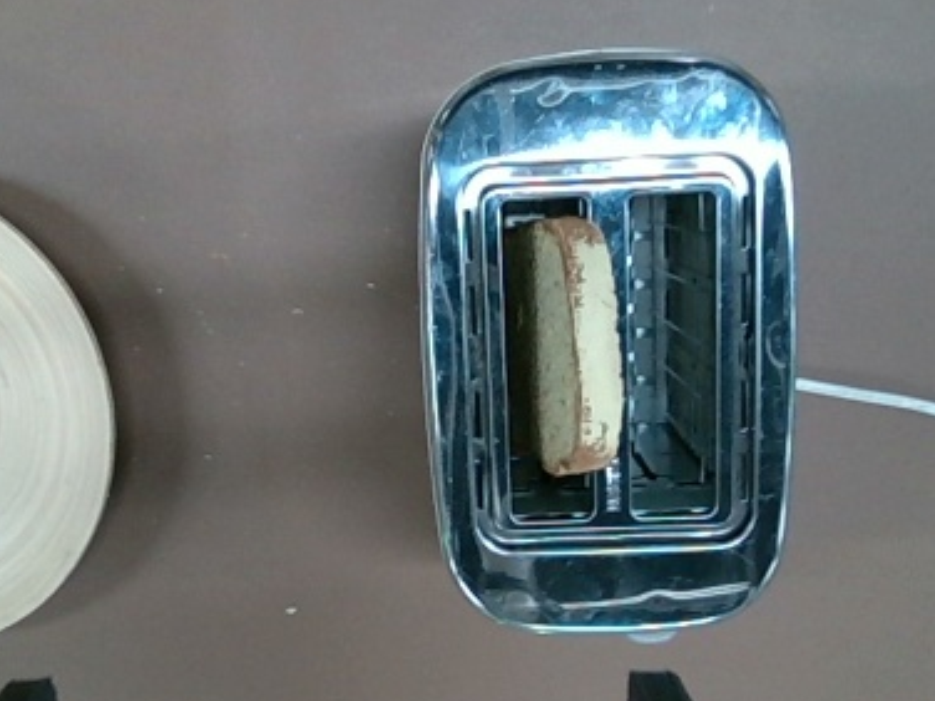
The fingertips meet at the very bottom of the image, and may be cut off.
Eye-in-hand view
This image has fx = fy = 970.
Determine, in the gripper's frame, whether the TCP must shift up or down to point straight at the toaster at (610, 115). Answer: up
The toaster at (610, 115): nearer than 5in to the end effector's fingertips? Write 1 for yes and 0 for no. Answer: 0
